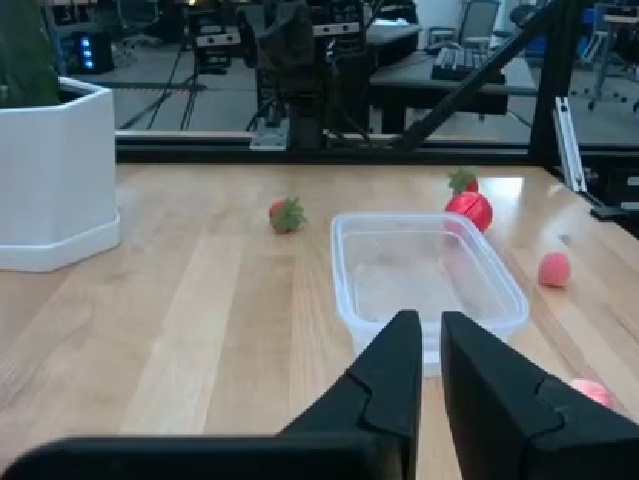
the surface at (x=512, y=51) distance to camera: 65.6 cm
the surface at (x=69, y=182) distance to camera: 42.8 cm
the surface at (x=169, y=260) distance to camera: 46.2 cm
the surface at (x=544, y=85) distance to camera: 68.0 cm
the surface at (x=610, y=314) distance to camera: 37.6 cm
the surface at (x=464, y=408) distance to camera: 8.2 cm
